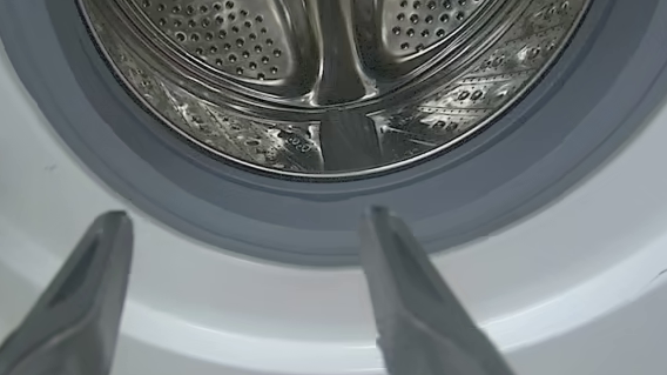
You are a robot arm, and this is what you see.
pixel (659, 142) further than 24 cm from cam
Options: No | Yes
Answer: Yes
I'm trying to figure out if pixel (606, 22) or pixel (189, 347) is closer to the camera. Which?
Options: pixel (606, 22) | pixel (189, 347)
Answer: pixel (606, 22)
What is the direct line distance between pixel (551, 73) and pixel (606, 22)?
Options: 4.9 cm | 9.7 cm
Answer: 4.9 cm
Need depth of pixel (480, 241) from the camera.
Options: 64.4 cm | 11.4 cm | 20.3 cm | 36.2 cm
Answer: 36.2 cm
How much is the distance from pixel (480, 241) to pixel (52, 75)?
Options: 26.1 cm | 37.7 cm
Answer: 26.1 cm
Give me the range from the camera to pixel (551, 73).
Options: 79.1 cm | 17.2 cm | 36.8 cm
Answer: 36.8 cm
